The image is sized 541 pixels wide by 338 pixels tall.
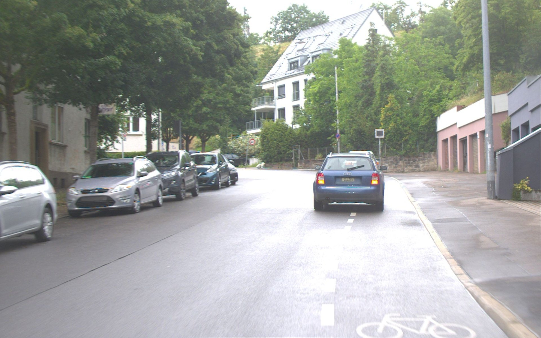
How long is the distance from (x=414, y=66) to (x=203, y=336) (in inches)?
2765

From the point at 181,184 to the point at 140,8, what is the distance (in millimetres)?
7808

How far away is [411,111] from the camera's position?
70.3m

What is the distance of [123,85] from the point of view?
105ft

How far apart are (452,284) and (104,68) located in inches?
720

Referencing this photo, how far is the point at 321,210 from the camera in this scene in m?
23.5

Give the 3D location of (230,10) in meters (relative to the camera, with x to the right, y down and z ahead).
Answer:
(-1.50, -6.06, 37.88)

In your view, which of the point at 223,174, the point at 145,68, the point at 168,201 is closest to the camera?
the point at 168,201

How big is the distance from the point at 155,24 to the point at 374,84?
47.5 metres

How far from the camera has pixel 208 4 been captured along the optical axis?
33302 millimetres

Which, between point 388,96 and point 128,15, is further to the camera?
point 388,96

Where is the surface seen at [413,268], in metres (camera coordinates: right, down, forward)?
(1.90, 1.35, 12.68)

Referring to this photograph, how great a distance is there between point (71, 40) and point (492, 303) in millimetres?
16753

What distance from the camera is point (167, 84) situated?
38.8 metres

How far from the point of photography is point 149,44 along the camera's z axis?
1178 inches

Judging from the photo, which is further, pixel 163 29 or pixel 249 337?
pixel 163 29

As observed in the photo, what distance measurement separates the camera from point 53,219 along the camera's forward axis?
17503 mm

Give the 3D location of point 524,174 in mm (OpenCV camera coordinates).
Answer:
(7007, 244, 26454)

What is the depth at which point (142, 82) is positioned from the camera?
107ft

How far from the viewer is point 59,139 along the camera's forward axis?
124ft

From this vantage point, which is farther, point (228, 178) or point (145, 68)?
point (228, 178)

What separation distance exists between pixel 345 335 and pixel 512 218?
12672 mm

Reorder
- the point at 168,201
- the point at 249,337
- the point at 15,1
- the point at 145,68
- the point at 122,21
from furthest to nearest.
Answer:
the point at 145,68 > the point at 168,201 > the point at 122,21 > the point at 15,1 > the point at 249,337
